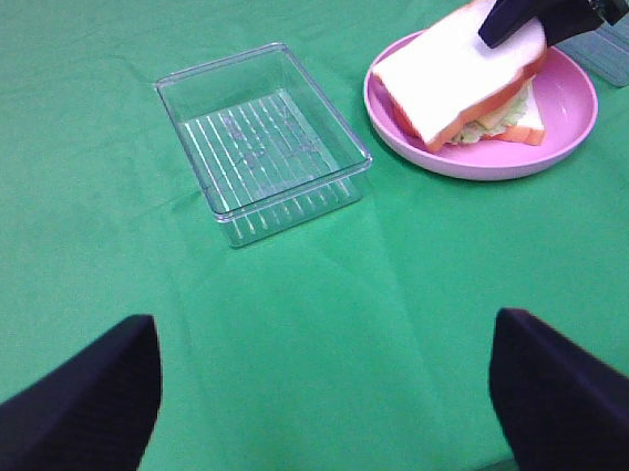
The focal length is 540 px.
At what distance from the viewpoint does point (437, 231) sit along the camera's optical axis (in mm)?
445

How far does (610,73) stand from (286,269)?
0.39 m

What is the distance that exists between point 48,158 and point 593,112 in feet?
1.64

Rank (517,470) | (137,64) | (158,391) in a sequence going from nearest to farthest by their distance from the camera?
(158,391), (517,470), (137,64)

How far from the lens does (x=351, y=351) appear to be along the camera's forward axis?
38.6cm

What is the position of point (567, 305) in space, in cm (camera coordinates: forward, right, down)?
(39.9, 18.3, 5.1)

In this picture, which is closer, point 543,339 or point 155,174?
point 543,339

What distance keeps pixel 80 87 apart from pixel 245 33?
0.19 metres

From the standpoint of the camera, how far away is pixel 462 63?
0.47m

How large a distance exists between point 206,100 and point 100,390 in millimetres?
480

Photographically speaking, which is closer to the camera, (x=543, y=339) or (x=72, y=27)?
(x=543, y=339)

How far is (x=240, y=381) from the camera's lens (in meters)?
0.38

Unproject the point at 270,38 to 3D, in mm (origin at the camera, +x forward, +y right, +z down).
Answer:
(624, -51, -229)

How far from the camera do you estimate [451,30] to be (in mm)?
480

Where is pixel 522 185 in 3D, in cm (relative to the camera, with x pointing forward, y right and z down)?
(47.0, 18.0, -4.4)

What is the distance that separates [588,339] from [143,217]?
1.173 ft

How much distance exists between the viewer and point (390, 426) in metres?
0.35

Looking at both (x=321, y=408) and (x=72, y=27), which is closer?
(x=321, y=408)

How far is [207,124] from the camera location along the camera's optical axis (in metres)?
0.54

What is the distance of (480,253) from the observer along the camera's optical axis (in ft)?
1.41

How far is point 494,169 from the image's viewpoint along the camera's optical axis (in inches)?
17.63

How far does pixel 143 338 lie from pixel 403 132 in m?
0.43

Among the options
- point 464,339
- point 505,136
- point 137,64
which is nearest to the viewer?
point 464,339
